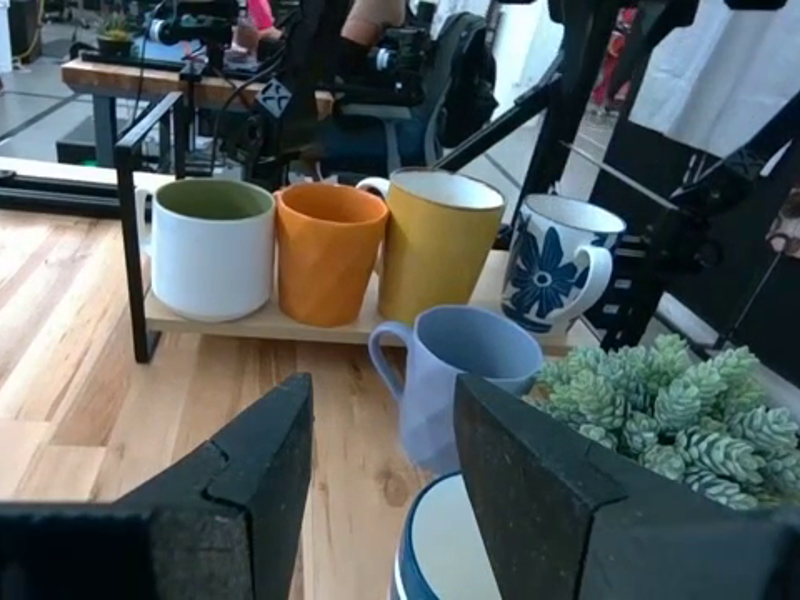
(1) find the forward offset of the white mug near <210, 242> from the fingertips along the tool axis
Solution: 28.6 centimetres forward.
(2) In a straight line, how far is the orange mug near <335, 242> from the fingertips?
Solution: 30.0 centimetres in a straight line.
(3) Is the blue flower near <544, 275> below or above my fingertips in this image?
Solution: The blue flower near <544, 275> appears above the fingertips in the image.
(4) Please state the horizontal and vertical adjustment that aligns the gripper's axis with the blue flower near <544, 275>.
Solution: It's 16.1 centimetres to the right and 7.8 centimetres down.
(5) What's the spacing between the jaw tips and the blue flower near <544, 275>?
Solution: The gap is 38.7 centimetres.
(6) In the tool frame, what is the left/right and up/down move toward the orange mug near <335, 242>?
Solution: Aligning the claw with the orange mug near <335, 242> in the tool frame takes 1.6 centimetres to the left and 3.8 centimetres down.
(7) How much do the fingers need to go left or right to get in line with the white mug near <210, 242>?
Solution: Around 10.6 centimetres to the left.
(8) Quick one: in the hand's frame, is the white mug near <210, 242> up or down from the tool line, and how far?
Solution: The up/down move of the end effector in its own frame that lines it up with the white mug near <210, 242> is 3.6 centimetres down.
